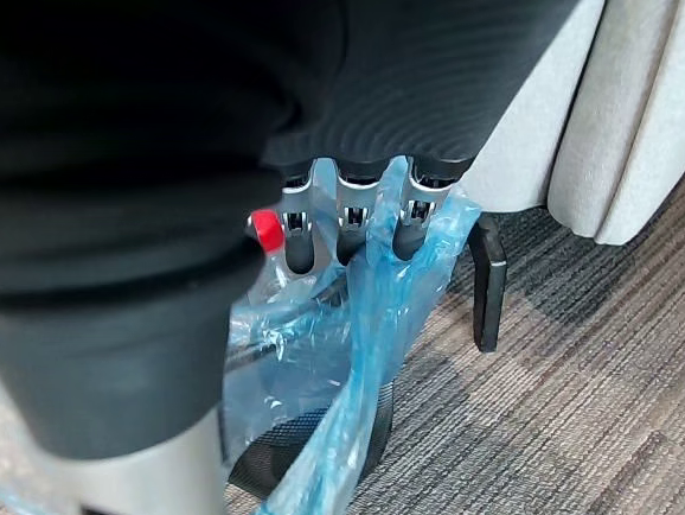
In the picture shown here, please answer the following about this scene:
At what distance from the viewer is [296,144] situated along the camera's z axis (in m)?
0.074

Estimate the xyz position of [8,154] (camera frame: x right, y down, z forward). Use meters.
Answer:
(-0.038, -0.012, 0.040)

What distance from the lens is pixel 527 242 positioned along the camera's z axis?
21.99 inches

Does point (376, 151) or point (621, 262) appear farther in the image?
point (621, 262)

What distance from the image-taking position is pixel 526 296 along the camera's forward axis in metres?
0.497

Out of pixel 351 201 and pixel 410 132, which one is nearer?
pixel 410 132

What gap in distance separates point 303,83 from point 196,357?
4.8cm

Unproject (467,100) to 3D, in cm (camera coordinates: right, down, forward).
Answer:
(2.4, -3.0, 7.2)

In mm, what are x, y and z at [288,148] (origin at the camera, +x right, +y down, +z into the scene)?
(-11, -22, 73)

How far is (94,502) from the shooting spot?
0.062 meters

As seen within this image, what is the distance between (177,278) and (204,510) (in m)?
0.056

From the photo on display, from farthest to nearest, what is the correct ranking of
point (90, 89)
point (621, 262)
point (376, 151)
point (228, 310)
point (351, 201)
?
point (621, 262) > point (351, 201) > point (376, 151) > point (228, 310) > point (90, 89)

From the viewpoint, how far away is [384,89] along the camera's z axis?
0.065 m

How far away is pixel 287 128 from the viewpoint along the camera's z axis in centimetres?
6.2

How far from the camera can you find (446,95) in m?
0.069

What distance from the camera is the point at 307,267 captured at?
0.535 feet

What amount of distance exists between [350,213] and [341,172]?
2.1cm

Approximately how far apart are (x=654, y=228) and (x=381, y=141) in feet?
2.183

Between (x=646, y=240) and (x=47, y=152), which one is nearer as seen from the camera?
(x=47, y=152)

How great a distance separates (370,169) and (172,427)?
0.093 metres

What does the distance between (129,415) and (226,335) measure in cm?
2.0

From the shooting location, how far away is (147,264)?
0.162ft

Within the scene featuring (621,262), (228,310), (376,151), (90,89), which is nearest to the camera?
(90,89)
